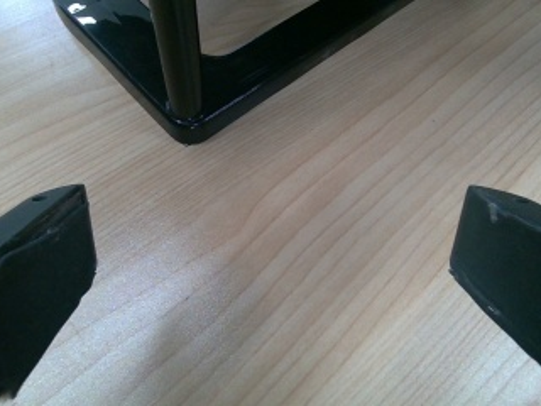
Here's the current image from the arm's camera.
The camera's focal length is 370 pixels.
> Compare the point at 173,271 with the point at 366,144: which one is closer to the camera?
The point at 173,271
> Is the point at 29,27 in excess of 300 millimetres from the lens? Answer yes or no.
No
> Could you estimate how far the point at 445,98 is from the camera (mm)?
Roughly 206 millimetres
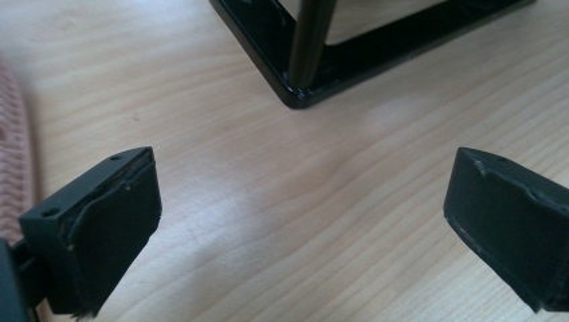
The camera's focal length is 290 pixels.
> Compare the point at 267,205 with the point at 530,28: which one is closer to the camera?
The point at 267,205
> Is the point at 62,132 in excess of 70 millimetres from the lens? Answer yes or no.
Yes
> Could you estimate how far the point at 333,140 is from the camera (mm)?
Roughly 176 millimetres
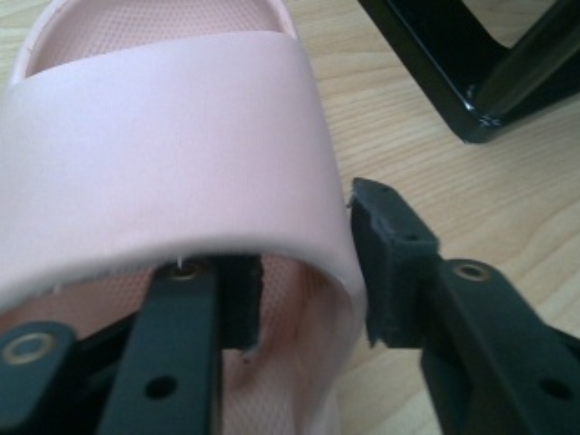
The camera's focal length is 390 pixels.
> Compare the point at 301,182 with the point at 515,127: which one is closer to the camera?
The point at 301,182
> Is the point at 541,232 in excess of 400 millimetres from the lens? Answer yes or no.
No
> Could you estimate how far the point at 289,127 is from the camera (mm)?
Roughly 90 millimetres
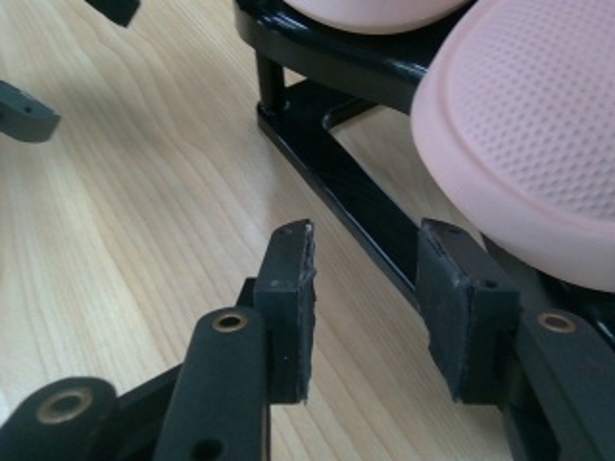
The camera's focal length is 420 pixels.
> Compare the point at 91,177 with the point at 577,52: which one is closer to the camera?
The point at 577,52
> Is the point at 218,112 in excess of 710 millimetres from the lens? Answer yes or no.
No
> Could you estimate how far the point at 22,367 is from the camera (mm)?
Roughly 202 millimetres
